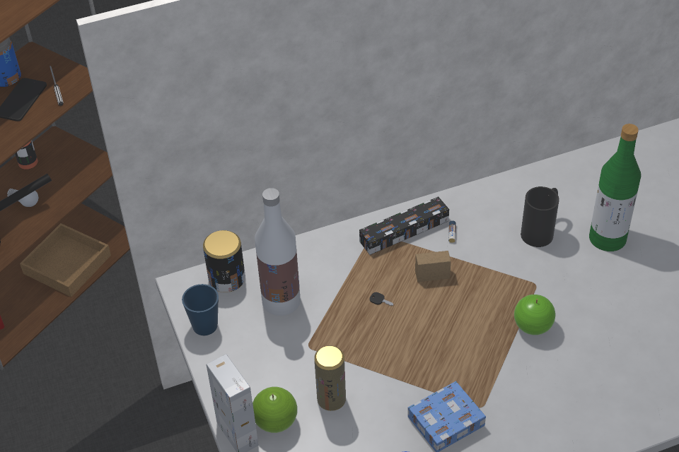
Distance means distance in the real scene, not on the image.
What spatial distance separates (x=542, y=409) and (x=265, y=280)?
56.7 cm

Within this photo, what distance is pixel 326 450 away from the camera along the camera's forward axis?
2101 millimetres

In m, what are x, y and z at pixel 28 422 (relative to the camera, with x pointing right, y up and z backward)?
(-0.793, -0.503, -3.022)

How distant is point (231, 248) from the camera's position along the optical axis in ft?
7.504

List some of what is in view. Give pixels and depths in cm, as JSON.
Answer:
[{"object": "mug", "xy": [540, 216], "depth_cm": 234.9}, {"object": "can", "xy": [330, 378], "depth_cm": 207.8}]

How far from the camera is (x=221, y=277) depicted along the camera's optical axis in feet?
7.603

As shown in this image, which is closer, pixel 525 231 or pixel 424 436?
pixel 424 436

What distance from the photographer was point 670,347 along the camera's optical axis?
2.234 m

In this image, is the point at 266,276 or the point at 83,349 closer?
the point at 266,276

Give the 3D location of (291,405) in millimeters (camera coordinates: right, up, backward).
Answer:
(-84, -318, -2093)

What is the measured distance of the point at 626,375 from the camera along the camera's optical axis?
2.193 m

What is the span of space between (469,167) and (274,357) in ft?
2.964

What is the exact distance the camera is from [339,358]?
81.55 inches

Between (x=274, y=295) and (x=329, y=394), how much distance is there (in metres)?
0.251

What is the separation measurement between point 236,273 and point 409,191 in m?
0.713

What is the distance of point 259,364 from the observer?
2.233 meters

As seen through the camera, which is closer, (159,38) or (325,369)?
(325,369)

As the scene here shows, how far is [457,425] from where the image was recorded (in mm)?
2091
